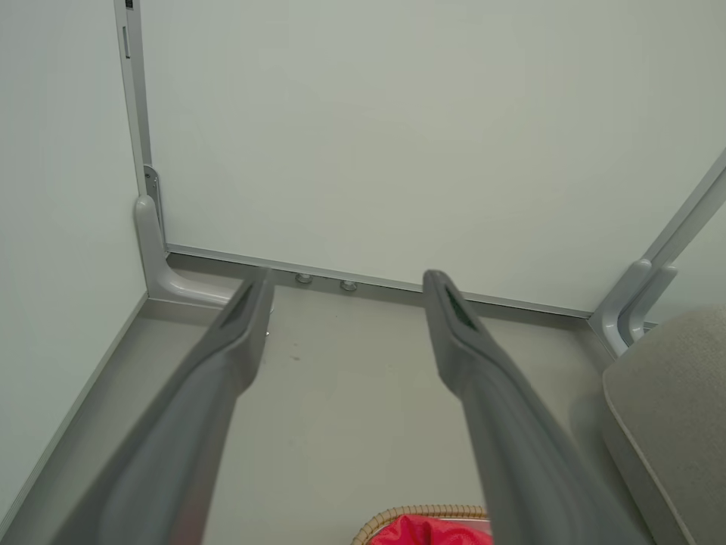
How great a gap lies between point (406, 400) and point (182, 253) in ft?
1.674

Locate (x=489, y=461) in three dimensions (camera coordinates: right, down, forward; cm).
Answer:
(2.2, 3.3, 6.7)

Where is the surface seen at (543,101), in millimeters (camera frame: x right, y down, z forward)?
(277, -263, 567)

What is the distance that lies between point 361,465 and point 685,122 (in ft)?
2.460

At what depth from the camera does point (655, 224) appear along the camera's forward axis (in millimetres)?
721

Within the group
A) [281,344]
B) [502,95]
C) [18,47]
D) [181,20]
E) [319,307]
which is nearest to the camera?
[18,47]

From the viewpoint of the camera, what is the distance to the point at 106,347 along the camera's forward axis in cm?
48.0

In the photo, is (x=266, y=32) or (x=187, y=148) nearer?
(x=266, y=32)

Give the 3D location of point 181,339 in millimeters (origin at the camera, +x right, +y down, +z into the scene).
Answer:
(-321, 119, 632)

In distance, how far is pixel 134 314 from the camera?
1.806 ft

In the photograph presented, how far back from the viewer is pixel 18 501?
0.341 metres

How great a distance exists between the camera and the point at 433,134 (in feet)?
1.930

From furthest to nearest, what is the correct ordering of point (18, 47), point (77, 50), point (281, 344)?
1. point (281, 344)
2. point (77, 50)
3. point (18, 47)

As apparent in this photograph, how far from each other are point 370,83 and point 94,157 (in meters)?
0.378

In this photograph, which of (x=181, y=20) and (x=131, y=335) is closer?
(x=181, y=20)

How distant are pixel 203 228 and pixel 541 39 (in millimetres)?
625

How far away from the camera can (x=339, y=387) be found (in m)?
0.641

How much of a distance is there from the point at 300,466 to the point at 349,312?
1.085 ft

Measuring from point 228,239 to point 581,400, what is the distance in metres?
0.763

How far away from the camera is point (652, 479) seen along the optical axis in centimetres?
51.7

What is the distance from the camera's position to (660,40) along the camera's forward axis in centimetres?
52.1

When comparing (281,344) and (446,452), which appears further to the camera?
(281,344)

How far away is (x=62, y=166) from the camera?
328 millimetres
